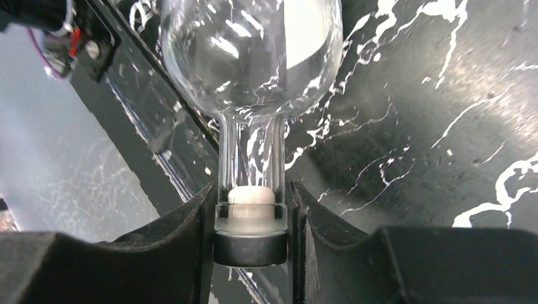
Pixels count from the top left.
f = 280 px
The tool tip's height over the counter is 9 cm.
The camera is 21 cm above the counter.
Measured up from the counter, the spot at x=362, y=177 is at 0 cm.
